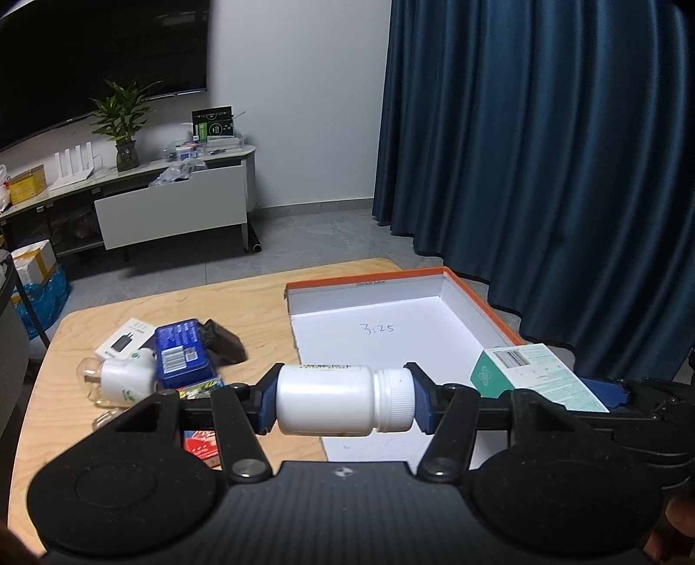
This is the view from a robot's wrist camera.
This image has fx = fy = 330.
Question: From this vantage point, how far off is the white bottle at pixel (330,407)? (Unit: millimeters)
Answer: approx. 118 millimeters

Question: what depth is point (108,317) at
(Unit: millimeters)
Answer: approx. 362 millimeters

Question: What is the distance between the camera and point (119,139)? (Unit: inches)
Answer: approx. 35.7 inches

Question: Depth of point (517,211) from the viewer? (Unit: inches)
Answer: approx. 35.0 inches

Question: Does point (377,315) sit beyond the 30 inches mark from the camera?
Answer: no

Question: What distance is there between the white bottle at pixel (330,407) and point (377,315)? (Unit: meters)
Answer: approx. 0.282 meters

